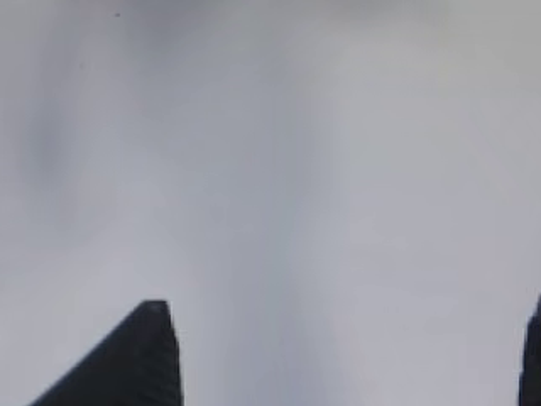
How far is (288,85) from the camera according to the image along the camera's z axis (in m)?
0.379

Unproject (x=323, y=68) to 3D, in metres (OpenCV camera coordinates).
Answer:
(0.024, -0.062, 0.378)

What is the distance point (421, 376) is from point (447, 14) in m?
0.166

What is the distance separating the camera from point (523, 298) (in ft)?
1.217

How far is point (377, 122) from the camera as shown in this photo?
376 mm

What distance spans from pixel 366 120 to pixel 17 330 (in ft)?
0.599

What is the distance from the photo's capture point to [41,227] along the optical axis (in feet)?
1.280

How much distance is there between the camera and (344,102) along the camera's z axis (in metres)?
0.377

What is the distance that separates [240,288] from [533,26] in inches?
7.09

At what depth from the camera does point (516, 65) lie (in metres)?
0.370

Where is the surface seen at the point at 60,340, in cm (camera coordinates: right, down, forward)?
(-9.3, 6.1, 39.0)

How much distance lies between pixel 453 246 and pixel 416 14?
0.108 m

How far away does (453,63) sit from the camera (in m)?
0.373

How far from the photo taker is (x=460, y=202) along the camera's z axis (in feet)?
1.224

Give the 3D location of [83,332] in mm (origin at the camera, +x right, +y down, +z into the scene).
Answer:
(-83, 57, 389)

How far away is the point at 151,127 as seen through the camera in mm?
385

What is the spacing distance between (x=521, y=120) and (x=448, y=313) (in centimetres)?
9.4

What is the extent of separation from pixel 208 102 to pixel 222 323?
101 mm
